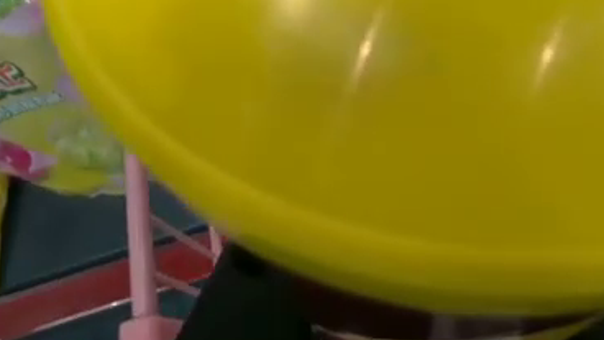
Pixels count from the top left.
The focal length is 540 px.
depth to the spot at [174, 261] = 0.443 m
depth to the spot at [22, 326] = 0.485 m
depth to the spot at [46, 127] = 0.389 m
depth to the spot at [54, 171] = 0.426 m
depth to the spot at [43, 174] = 0.430 m
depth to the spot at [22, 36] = 0.323 m
